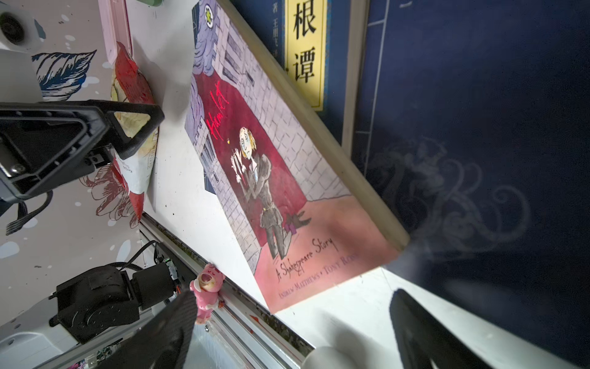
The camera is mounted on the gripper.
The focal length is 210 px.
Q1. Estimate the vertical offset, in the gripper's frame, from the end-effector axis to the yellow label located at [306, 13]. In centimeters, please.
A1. 11.3 up

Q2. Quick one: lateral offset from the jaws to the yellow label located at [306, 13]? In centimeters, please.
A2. 0.9 right

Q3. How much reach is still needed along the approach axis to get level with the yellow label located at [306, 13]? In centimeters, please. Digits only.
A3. 7.9

